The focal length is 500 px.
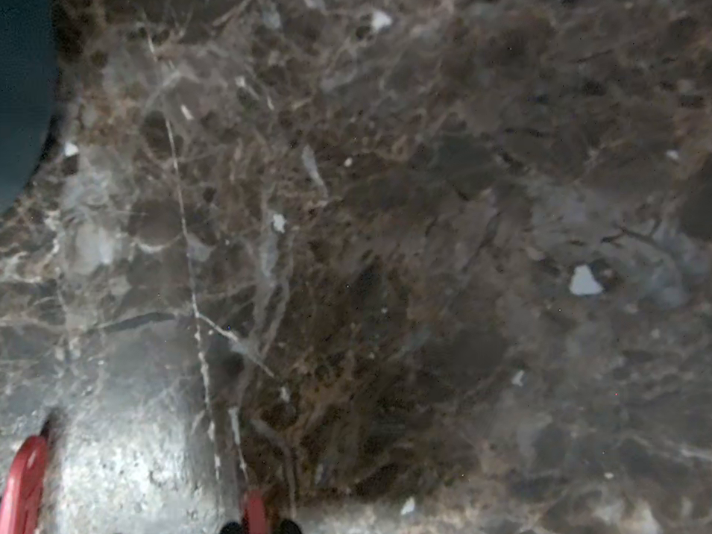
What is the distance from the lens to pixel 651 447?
5.09 inches

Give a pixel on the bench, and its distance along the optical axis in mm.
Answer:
(554, 181), 118 mm

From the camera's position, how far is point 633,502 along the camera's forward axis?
131 mm

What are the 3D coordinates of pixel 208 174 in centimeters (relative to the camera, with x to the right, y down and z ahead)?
(-3.3, -1.9, 10.8)

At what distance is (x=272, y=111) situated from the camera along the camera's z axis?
0.354 feet

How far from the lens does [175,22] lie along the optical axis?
10.2cm

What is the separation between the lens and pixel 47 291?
4.21 inches

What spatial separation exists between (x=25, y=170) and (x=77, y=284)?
2.7 centimetres

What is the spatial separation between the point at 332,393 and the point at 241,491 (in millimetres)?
32

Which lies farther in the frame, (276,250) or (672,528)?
(672,528)

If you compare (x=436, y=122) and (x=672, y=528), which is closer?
(x=436, y=122)

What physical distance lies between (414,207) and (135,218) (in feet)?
0.205

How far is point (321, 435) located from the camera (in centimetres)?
12.0

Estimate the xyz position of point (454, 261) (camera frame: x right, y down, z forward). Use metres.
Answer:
(0.020, -0.001, 0.118)

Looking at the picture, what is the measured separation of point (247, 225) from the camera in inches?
4.36

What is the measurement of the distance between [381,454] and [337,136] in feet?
0.226

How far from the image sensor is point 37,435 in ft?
0.366
